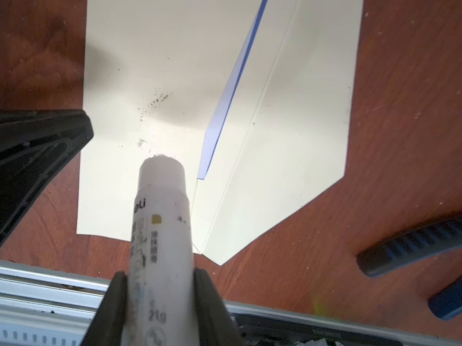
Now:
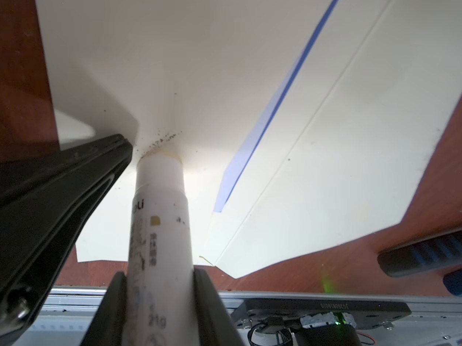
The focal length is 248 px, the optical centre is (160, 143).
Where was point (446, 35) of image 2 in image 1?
[356, 34]
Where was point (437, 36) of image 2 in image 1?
[350, 33]
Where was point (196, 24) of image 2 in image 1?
[200, 10]
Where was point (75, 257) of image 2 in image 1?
[75, 229]
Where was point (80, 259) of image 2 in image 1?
[79, 231]
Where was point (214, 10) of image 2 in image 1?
[211, 2]
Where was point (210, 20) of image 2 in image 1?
[209, 8]
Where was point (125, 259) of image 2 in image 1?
[125, 235]
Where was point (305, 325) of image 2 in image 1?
out of view
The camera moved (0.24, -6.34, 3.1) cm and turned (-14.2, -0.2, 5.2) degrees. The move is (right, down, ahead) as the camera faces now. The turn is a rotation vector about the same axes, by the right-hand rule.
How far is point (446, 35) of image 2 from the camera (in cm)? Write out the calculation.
Match in image 1: (356, 34)
Lens distortion: small, but non-square pixels can throw off triangulation
Depth by eye ≈ 8.7 cm
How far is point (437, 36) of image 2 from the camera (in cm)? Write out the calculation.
Match in image 1: (350, 33)
Lens distortion: small, but non-square pixels can throw off triangulation
Depth by eye ≈ 8.7 cm
